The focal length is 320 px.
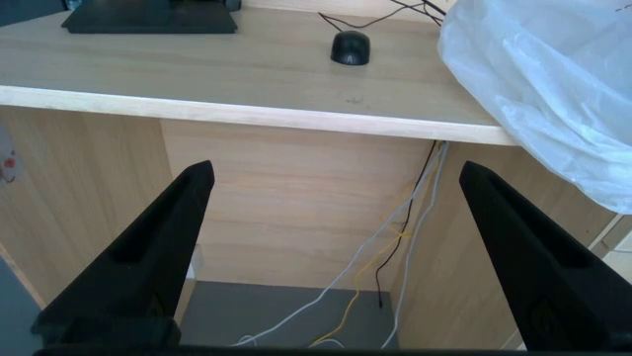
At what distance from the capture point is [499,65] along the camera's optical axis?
0.967 feet

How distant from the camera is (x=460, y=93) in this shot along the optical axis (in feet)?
1.164

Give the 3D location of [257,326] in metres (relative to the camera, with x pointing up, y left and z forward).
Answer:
(-0.453, 0.176, 1.052)

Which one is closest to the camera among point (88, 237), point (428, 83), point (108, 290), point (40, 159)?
point (108, 290)

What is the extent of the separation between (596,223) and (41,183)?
73.7 centimetres

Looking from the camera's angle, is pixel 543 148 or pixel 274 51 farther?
pixel 274 51

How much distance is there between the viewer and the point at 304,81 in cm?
34.6

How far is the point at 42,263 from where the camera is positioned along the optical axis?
0.463 metres

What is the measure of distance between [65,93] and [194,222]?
291mm

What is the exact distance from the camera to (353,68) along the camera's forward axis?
38.7cm

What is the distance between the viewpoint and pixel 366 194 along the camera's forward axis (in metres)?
0.900

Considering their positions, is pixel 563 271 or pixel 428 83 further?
pixel 428 83

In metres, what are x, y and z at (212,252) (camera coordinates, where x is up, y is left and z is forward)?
(-0.220, 0.329, 1.081)

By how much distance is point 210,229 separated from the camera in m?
1.010

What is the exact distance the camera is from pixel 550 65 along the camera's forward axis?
263mm

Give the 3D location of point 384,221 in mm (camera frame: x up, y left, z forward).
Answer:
(-102, -214, 953)

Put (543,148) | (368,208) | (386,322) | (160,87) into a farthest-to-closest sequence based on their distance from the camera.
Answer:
(386,322) > (368,208) > (160,87) > (543,148)

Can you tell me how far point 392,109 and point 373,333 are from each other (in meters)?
0.925

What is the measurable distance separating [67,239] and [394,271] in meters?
0.882

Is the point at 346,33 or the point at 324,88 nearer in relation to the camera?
the point at 324,88

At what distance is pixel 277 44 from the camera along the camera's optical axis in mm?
422

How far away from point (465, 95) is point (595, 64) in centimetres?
11.7

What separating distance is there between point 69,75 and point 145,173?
42.0 cm
